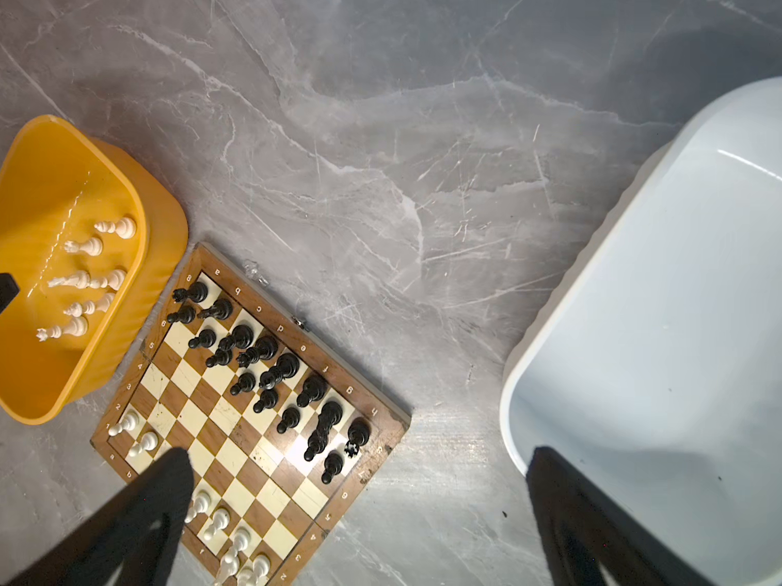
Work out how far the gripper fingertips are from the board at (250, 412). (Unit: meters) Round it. 0.25
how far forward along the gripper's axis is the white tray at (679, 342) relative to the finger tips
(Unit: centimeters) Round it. 13
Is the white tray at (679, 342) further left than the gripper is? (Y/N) N
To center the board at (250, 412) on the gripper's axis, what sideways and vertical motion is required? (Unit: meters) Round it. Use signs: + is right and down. (-0.09, 0.16)
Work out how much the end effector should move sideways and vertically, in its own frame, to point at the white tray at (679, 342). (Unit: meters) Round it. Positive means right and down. (0.22, 0.06)
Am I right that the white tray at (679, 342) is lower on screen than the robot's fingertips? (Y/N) N
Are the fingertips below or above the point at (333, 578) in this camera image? above
